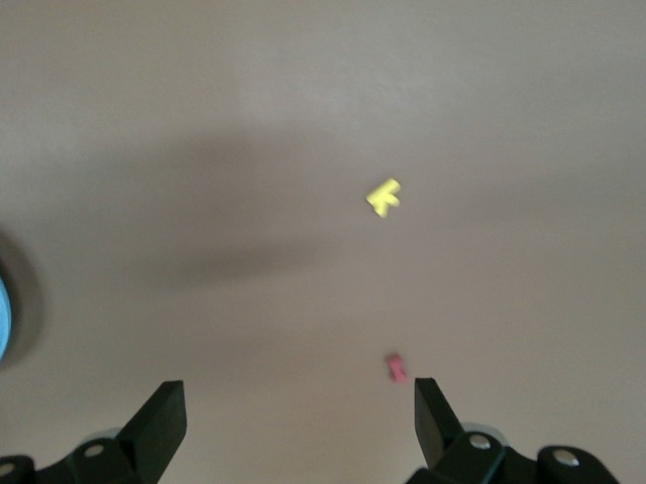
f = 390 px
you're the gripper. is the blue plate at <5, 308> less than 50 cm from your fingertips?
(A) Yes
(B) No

A

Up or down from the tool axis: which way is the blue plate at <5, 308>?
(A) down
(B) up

A

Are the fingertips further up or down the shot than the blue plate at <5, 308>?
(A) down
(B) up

A

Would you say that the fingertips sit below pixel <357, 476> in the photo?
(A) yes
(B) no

B

